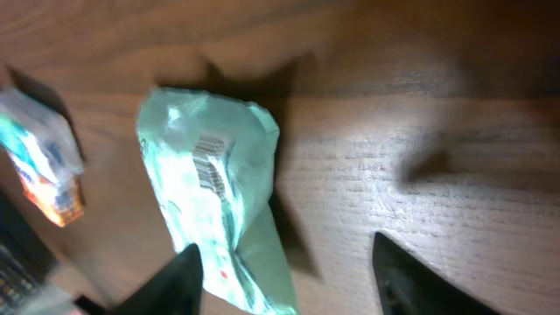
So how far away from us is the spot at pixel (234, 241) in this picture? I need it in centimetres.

about 10.8 centimetres

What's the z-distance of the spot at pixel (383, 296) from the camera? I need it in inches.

about 3.2 inches

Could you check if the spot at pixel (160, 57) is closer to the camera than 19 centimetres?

yes

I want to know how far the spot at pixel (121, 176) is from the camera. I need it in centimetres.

about 22.1 centimetres

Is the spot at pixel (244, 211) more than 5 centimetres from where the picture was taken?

yes

